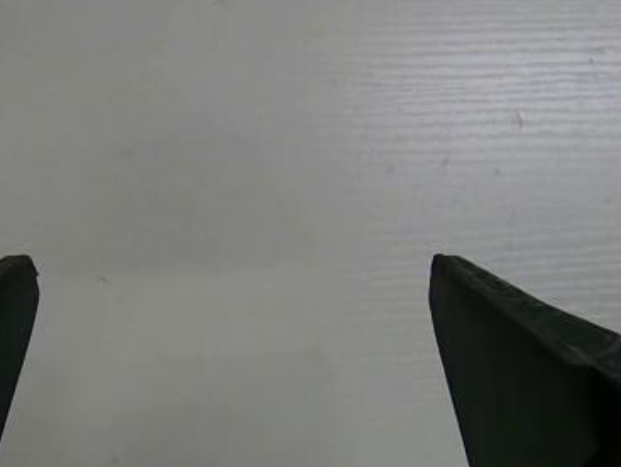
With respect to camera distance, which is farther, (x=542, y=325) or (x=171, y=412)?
(x=171, y=412)

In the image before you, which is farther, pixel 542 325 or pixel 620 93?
pixel 620 93

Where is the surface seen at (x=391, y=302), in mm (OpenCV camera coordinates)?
(32, 27, 268)

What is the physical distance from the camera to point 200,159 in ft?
0.89

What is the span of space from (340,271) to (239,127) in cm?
7.2

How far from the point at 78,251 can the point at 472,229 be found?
16.0cm

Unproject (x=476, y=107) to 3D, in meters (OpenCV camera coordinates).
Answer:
(0.067, -0.051, 0.273)

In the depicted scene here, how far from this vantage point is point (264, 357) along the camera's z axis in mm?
267

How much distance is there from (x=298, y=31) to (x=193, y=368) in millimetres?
145

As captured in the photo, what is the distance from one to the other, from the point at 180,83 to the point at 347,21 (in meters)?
0.07

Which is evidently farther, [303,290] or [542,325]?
[303,290]

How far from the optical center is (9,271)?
13.3 cm

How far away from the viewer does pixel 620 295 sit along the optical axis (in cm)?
27.0

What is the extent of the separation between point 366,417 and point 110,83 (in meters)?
0.17

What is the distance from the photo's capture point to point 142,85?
0.890 ft

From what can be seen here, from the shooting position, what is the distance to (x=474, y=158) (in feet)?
0.89

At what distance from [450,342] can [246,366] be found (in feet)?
0.47

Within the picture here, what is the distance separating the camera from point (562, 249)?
0.887 feet

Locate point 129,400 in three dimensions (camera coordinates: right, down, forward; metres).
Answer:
(-0.073, 0.067, 0.265)

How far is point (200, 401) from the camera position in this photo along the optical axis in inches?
10.45

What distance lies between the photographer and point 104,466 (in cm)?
26.4
